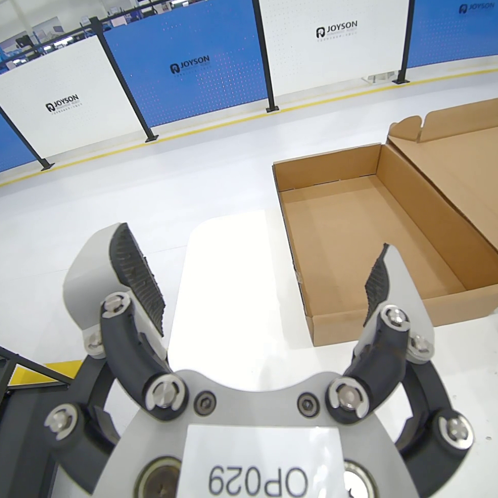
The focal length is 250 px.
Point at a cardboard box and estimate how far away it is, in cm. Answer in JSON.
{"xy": [346, 203], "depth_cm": 44.5}
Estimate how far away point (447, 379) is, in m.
0.23
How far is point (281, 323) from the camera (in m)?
0.31
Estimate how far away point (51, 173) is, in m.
2.59
